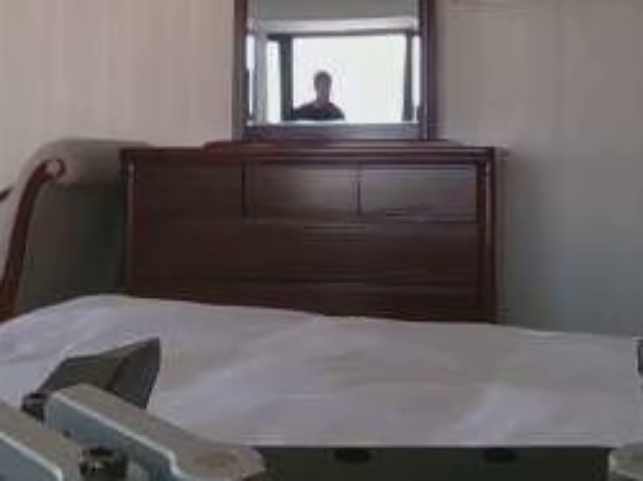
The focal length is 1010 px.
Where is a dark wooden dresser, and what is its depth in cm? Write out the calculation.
Location: (379, 230)
Edge pixels: (126, 226), (496, 232)
Apparent size = √((496 - 126)² + (232 - 226)²) = 370 px
Real size ≈ 113.3 cm
Depth = focal length × real size / apparent size = 1010 × 113.3 / 370 = 309.3 cm
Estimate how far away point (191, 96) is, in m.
3.580
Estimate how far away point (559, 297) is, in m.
3.299
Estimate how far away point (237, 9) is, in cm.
349.6
